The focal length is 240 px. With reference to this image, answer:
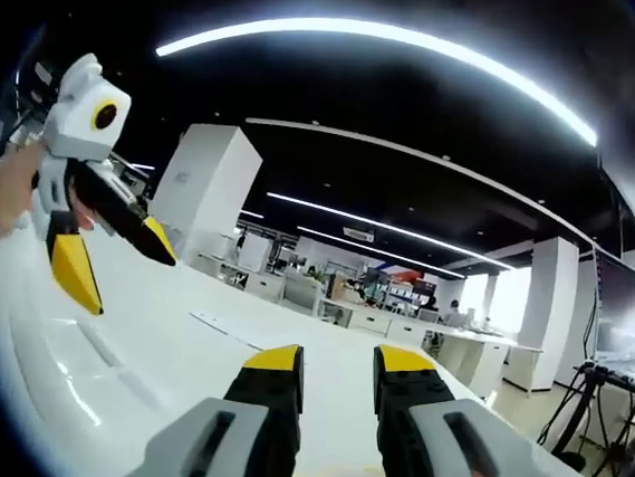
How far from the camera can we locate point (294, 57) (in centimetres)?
194.3

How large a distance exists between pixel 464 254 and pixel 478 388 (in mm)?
3362

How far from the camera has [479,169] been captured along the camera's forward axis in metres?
2.499

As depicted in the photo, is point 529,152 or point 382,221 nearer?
point 529,152

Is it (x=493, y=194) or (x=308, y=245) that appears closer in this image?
(x=493, y=194)

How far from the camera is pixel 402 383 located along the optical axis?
7.1cm

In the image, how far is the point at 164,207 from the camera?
2.990 metres

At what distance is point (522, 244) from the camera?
3.543m

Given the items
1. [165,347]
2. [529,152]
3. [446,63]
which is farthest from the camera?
[529,152]

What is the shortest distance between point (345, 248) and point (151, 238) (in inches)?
189.82

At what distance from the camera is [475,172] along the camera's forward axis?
8.054 feet

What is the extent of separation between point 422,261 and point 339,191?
7.657 ft

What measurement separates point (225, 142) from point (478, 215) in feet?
13.953

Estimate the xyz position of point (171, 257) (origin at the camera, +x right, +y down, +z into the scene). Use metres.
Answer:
(-0.132, 0.016, 0.182)

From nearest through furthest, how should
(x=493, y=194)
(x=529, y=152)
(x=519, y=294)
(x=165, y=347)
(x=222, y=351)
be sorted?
(x=165, y=347) → (x=222, y=351) → (x=529, y=152) → (x=493, y=194) → (x=519, y=294)

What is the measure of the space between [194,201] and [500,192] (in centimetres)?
435.8

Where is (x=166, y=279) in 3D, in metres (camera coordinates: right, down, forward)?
(-0.552, 0.143, 0.723)

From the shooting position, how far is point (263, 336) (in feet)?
1.833

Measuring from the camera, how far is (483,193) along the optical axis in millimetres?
2841

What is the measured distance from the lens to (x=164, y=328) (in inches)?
13.96

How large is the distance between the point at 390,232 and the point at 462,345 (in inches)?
113.61

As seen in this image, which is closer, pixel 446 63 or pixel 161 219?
pixel 446 63

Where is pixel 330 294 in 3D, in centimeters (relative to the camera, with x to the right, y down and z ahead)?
(14.2, 60.8, 251.9)
